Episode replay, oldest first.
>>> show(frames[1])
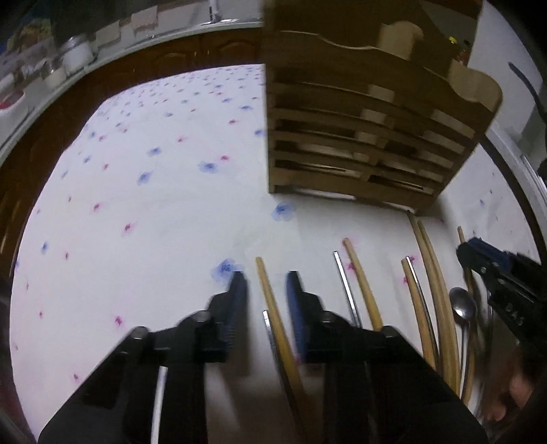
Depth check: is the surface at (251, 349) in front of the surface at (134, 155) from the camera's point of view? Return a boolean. True
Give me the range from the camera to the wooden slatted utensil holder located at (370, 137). Somewhere near 10.4 centimetres.
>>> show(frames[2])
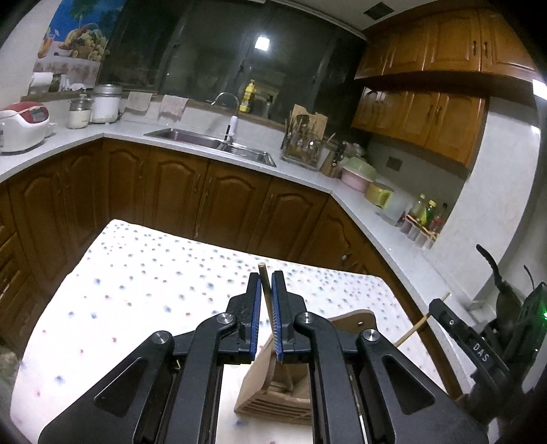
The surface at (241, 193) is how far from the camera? Maybe 116.4 centimetres.
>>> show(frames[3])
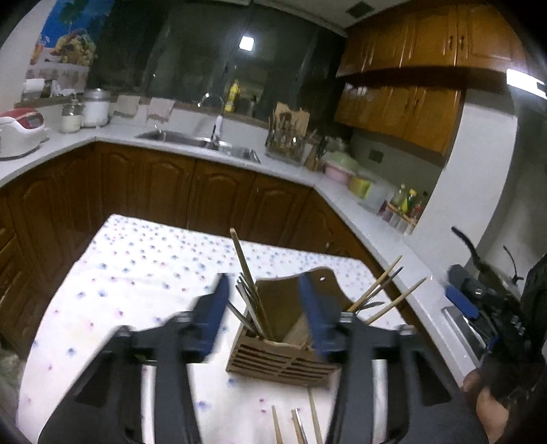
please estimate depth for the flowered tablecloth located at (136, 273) The camera is 34.3 centimetres from the flowered tablecloth located at (136, 273).
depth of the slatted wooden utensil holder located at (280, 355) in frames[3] 21.0 centimetres, roughly.
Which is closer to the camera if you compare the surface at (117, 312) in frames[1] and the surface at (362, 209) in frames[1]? The surface at (117, 312) in frames[1] is closer.
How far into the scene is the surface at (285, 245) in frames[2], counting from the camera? Roughly 136.3 centimetres from the viewpoint.
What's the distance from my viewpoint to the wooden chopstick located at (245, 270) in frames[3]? Roughly 19.3 centimetres from the viewpoint.
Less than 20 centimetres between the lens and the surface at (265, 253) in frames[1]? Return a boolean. True
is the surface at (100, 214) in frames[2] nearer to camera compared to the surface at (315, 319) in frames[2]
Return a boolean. False
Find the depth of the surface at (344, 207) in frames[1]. I'd estimate 15.3 centimetres.
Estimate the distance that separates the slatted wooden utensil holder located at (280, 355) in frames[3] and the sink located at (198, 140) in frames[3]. Looks like 150.4 centimetres.
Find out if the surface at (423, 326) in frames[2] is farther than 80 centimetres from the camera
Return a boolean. False
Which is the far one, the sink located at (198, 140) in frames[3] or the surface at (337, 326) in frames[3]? The sink located at (198, 140) in frames[3] is further away.
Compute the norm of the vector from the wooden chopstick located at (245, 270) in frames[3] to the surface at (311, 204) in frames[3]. About 111.5 centimetres.
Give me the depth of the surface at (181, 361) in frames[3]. The camera is 5.5 centimetres from the surface at (181, 361) in frames[3].
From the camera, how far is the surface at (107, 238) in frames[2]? 36.1 centimetres.
